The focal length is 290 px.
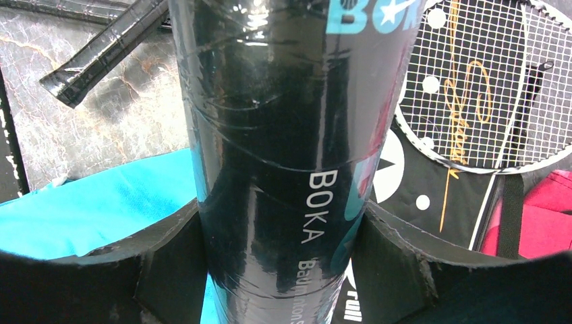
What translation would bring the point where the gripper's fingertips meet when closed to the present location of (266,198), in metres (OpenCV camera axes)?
(-0.003, -0.007, -0.070)

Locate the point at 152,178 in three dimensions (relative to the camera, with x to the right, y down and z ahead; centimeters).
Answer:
(-12.8, 1.5, 28.2)

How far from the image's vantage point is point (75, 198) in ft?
0.86

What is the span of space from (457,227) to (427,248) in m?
0.29

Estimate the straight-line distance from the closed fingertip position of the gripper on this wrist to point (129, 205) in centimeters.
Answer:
19.1

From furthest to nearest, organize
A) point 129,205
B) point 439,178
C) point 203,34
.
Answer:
point 439,178
point 129,205
point 203,34

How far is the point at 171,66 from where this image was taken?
0.30 meters

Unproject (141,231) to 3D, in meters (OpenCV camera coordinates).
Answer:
(-0.045, 0.022, 0.092)

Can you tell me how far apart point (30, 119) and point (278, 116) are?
33.5cm

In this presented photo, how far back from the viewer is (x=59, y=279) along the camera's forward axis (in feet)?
0.15

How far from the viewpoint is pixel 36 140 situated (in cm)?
28.6

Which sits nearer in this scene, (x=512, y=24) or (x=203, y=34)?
(x=203, y=34)

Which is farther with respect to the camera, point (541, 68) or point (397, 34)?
point (541, 68)

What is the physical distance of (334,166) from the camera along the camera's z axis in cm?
7.5

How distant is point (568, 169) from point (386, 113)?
39.8 centimetres

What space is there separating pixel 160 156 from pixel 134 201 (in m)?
0.05

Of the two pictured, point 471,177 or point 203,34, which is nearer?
point 203,34

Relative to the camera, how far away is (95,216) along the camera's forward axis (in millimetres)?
264

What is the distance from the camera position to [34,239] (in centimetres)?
25.8

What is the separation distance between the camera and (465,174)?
0.32 m

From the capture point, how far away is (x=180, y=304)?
3.60 inches

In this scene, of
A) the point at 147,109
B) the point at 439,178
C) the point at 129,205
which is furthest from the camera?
the point at 439,178

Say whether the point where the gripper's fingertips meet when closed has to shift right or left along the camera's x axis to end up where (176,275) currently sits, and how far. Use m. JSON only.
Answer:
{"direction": "left", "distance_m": 0.031}

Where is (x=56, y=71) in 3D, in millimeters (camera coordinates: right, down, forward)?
(-190, -77, 241)

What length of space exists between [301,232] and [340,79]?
0.05 meters

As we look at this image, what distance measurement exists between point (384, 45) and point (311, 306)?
0.308 feet

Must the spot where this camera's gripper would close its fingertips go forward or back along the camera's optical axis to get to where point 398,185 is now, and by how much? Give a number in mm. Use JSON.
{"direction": "forward", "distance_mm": 163}
